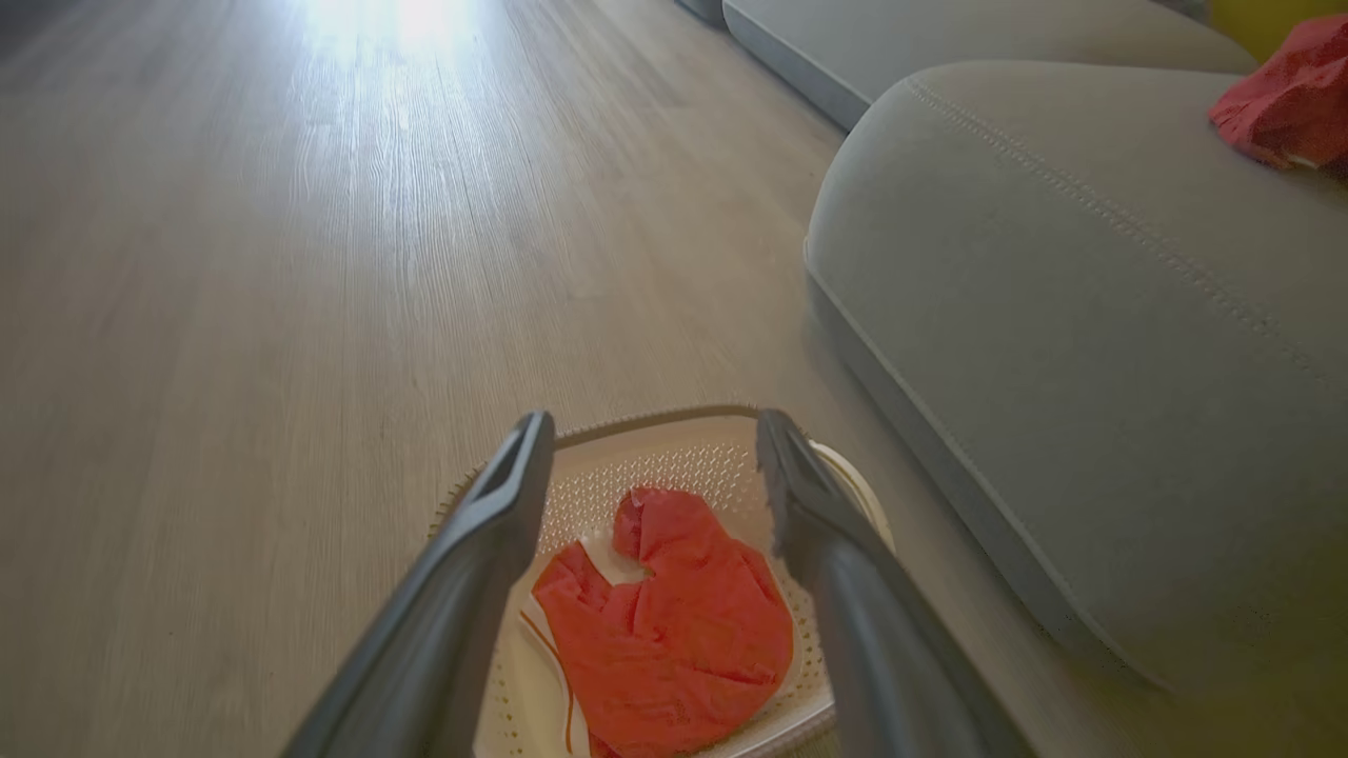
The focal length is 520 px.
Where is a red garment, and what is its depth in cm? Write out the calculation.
Location: (674, 632)
Opposite edges: (564, 668), (770, 571)
Span in the image = √((770 − 564)² + (668 − 571)²) = 228 px
Actual span ≈ 18.2 cm
Depth = focal length × actual span ÷ span in the image = 520 × 18.2 ÷ 228 = 41.5 cm
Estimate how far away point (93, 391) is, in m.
0.541
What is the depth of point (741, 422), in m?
0.430
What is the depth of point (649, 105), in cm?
118.2
